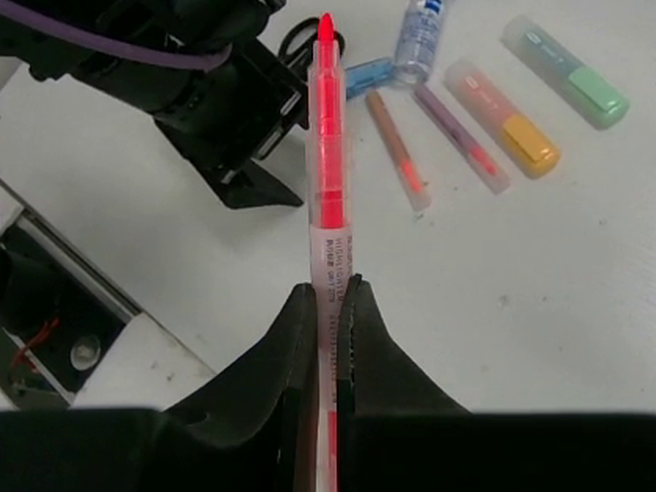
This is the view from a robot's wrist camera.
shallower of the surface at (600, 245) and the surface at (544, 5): The surface at (600, 245).
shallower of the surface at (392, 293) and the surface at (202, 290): The surface at (392, 293).
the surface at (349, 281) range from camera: 14.1 cm.
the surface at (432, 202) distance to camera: 45.3 cm.
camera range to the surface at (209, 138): 41.4 cm.
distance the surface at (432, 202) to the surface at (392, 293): 7.3 cm.
